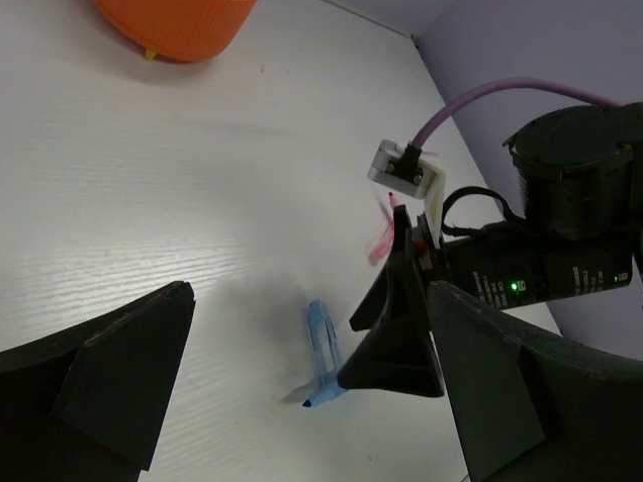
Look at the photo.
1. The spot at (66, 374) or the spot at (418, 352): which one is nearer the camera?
the spot at (66, 374)
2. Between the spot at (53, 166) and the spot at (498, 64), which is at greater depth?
the spot at (498, 64)
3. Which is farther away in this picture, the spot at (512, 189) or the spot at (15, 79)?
the spot at (512, 189)
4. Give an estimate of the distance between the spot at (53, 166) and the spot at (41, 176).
1.1 cm
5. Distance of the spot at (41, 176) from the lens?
27.6 cm
